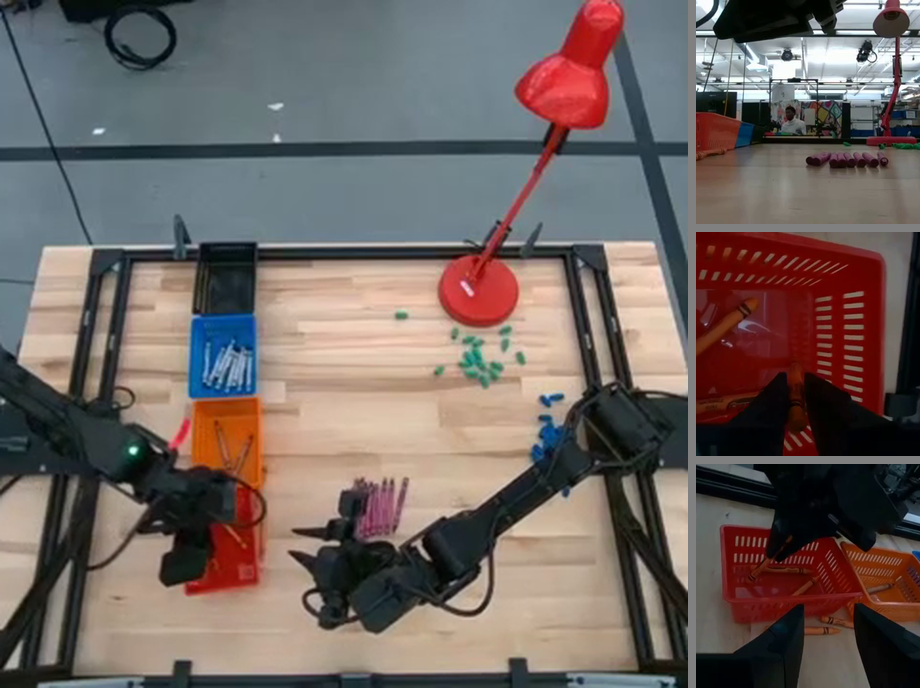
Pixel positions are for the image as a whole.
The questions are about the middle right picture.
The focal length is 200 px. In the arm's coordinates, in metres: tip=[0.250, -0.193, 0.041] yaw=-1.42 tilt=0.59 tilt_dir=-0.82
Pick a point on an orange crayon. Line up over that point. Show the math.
Orange crayon: pixel (796, 384)
Where the gripper would land: (763, 369)
Gap right in the image ~ -0.007 m, ignoring height (the point only appears right of the landing spot because of the viewpoint)
Gap up in the image ~ 0.000 m
Image right, in the arm's axes = (cos(yaw), sin(yaw)) = (cos(-1.42), sin(-1.42)) = (0.150, -0.989)
Image up, in the arm's axes = (-sin(yaw), cos(yaw)) = (0.989, 0.150)
Move = gap right * image right + gap up * image up = -0.007 * (0.150, -0.989) + 0.000 * (0.989, 0.150) = (-0.001, 0.007) m
New position = tip + move = (0.250, -0.193) + (-0.001, 0.007) = (0.249, -0.186) m
Distance to move = sqrt((-0.001)**2 + 0.007**2) = 0.007 m
Lined up before the move (within 0.02 m)? 0.007 < 0.02, so yes
